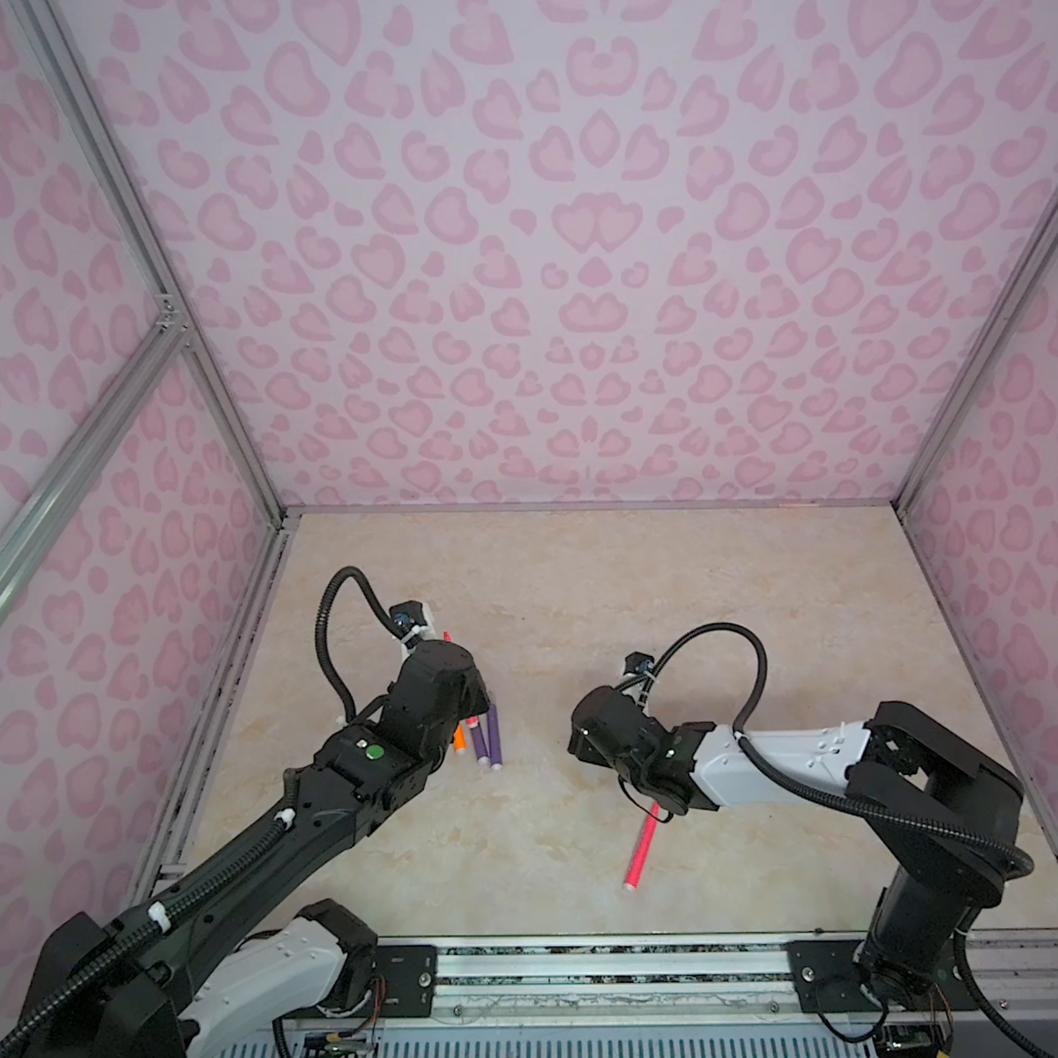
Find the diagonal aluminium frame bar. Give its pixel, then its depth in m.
(75, 465), 0.729 m
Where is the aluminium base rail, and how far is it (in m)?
(710, 981), 0.757 m
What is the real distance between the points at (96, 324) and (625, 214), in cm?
68.4
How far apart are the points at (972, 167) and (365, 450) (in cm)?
97.3
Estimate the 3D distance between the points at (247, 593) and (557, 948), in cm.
78.3
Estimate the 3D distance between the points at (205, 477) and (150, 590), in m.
0.222
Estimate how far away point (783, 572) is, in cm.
113.9
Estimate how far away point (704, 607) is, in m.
1.084
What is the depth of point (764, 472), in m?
1.219
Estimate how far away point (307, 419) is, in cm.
111.7
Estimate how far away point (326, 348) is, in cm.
102.0
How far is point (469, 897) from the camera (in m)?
0.812
